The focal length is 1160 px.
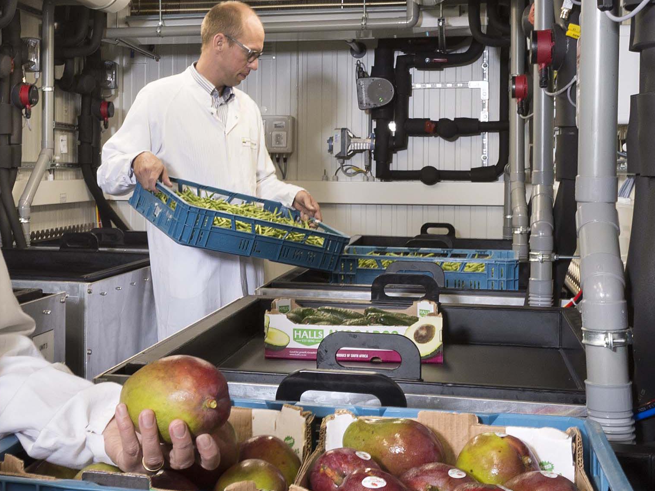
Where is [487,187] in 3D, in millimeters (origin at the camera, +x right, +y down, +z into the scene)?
(1047, -390, 8114)

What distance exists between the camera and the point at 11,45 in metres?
6.62

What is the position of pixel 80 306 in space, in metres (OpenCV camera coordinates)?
(-1.05, 0.26, 4.83)

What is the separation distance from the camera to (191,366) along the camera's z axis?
143 cm

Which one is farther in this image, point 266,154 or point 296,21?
point 296,21

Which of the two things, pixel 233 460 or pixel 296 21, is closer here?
pixel 233 460

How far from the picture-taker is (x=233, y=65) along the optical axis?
479cm

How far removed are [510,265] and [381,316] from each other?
1.19m

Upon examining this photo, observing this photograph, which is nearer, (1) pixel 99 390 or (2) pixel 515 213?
(1) pixel 99 390

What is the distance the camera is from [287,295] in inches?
135

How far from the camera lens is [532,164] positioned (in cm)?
568

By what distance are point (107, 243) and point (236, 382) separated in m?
5.38

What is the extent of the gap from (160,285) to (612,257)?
313 centimetres

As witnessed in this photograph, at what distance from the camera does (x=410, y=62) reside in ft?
26.7

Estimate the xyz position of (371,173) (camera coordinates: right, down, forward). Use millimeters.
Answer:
(285, -510, 8351)

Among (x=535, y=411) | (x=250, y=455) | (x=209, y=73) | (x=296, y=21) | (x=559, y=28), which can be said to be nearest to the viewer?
(x=250, y=455)

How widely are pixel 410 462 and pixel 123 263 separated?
4281 mm

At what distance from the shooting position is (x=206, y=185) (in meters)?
4.18

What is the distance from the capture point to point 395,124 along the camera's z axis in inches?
324

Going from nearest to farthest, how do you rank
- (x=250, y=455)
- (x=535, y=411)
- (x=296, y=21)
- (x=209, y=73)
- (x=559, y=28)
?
(x=250, y=455), (x=535, y=411), (x=559, y=28), (x=209, y=73), (x=296, y=21)

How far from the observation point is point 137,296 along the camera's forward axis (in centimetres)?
569

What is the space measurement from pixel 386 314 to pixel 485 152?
5536 mm

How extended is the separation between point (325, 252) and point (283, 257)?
16 centimetres
